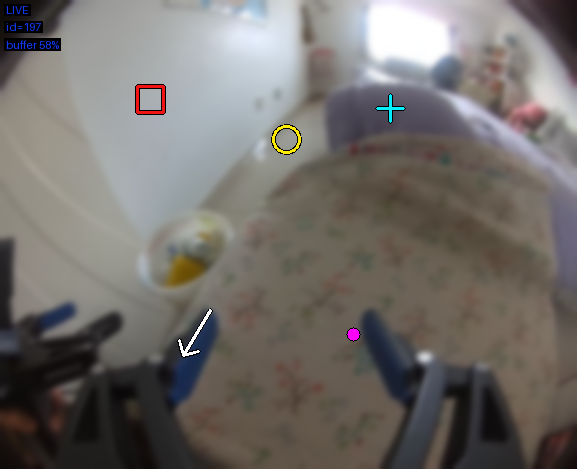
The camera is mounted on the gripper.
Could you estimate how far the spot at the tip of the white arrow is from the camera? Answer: Looks like 74 millimeters.
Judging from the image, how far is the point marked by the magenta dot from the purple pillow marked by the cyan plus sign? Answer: About 329 millimeters apart.
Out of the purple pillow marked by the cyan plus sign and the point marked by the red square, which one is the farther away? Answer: It would be the point marked by the red square.
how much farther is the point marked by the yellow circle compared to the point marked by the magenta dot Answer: Approximately 1198 millimeters.
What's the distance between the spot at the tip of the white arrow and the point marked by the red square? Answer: It comes to 738 millimeters.
